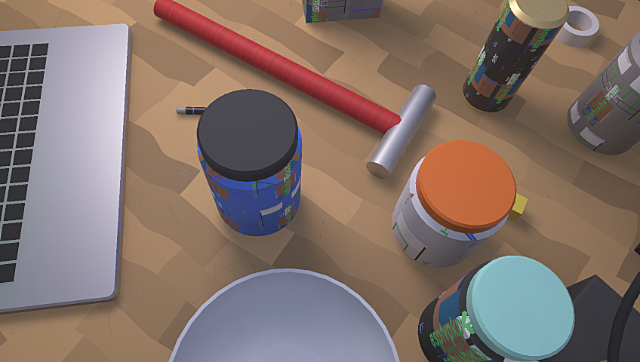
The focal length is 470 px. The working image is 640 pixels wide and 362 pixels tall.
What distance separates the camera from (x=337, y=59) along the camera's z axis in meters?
0.540

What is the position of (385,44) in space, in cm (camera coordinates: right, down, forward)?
(7.7, -16.0, 55.4)

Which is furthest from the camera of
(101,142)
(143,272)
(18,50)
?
(18,50)

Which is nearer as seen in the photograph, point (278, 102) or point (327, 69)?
point (278, 102)

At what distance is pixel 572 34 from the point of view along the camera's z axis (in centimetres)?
55.2

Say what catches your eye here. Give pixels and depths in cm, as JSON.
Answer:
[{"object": "hammer", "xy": [314, 86], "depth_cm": 49.4}, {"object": "jar", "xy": [499, 315], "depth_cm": 28.5}]

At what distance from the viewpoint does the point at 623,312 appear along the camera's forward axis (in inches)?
13.27

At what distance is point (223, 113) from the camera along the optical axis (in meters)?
0.349

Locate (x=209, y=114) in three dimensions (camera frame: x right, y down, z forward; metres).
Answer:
(-0.082, -0.049, 0.348)

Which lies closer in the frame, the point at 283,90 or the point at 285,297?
the point at 285,297

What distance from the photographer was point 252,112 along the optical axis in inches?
13.80

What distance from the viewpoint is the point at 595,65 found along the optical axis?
556 millimetres

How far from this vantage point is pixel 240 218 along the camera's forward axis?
40.0cm

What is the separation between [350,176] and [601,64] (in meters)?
0.340

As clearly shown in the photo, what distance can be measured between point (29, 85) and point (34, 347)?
26.4 centimetres

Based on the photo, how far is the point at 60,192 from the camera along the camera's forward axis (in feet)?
1.441

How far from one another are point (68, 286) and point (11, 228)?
0.079 meters

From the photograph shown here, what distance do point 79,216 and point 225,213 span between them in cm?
13.9
